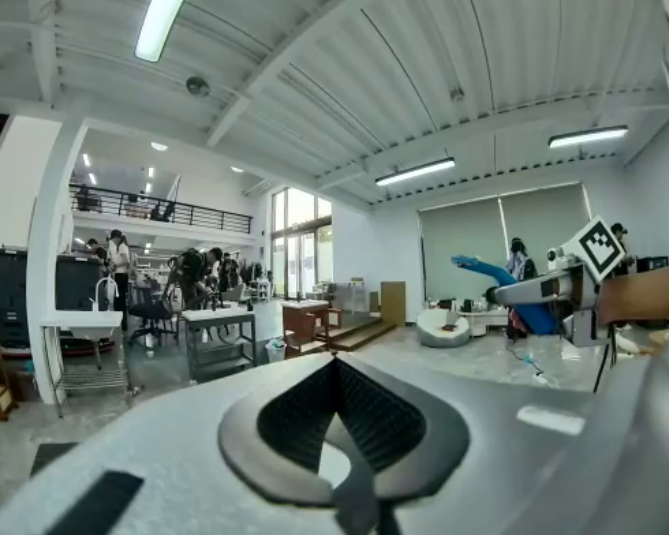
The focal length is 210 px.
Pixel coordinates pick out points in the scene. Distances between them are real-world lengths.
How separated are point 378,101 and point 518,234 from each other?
12.242 feet

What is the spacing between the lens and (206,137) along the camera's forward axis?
78.19 inches

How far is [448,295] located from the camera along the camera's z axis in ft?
13.849

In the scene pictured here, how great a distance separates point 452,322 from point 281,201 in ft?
16.301

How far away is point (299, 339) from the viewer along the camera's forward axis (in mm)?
2801

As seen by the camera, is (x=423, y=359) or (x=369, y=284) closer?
(x=423, y=359)

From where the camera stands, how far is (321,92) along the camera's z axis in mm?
1635

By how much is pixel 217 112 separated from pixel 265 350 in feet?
9.825

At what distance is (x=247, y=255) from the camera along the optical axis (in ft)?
17.163

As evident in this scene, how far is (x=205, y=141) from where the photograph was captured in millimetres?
1980

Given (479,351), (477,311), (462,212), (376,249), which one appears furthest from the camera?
(376,249)

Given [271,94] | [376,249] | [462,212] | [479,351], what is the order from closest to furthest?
[271,94] → [479,351] → [462,212] → [376,249]

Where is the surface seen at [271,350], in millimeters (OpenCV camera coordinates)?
(-815, 1079, 2522)

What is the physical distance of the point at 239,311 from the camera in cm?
220.1

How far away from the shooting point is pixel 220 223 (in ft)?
15.768

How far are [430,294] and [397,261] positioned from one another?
106.0 centimetres

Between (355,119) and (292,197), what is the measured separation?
12.148ft

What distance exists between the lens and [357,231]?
5254mm

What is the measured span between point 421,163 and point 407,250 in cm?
205.1

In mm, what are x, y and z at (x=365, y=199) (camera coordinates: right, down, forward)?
(735, -1602, 4708)

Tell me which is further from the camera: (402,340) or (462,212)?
(462,212)

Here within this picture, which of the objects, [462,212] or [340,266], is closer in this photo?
[462,212]

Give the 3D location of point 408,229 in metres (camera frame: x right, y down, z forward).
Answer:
(1.711, -0.853, 4.542)
